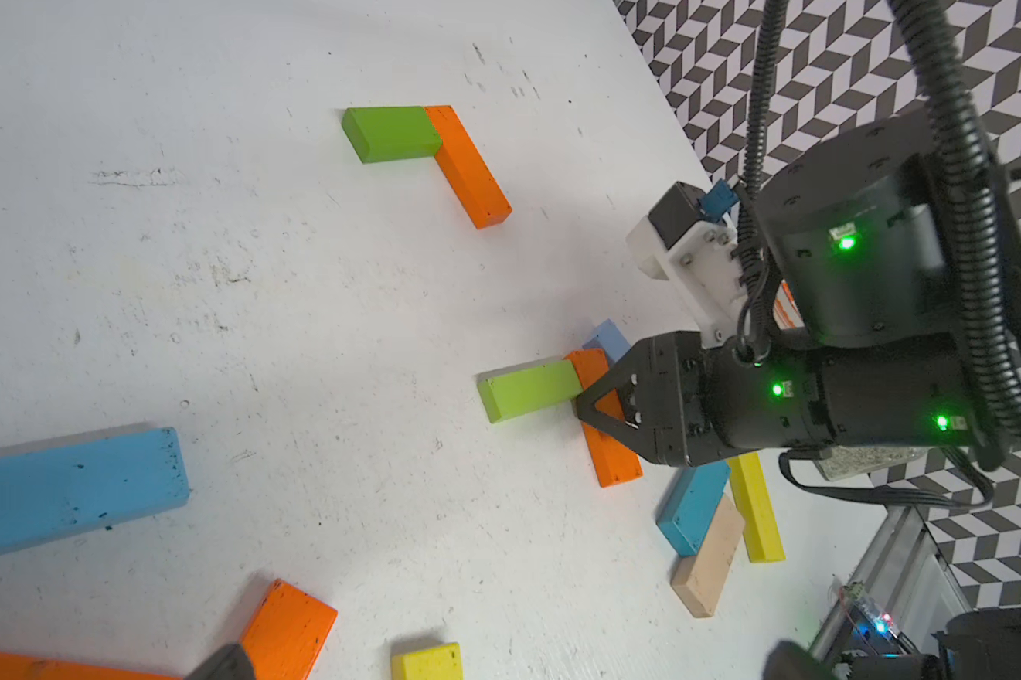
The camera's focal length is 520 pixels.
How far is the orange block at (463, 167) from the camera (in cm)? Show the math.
True span ≈ 9.6 cm
Endpoints: (428, 106), (497, 224)
Apparent span = sqrt((497 - 428)^2 + (224 - 106)^2) = 137 px
Distance = focal length * true span / apparent span = 520 * 9.6 / 137 = 36.4 cm
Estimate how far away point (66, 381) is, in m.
0.206
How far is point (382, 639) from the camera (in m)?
0.235
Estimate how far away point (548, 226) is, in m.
0.428
